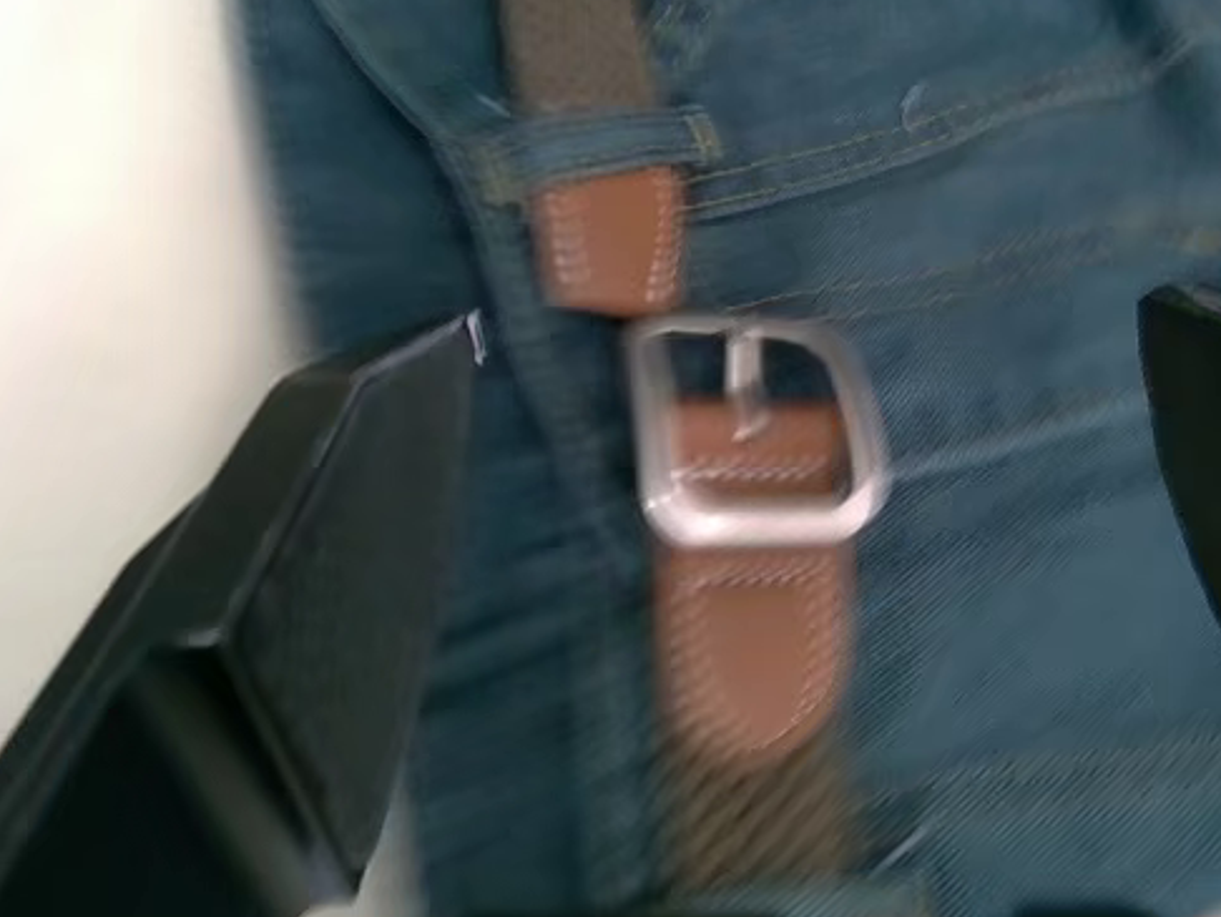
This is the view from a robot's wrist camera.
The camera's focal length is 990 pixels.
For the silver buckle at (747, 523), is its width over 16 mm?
yes

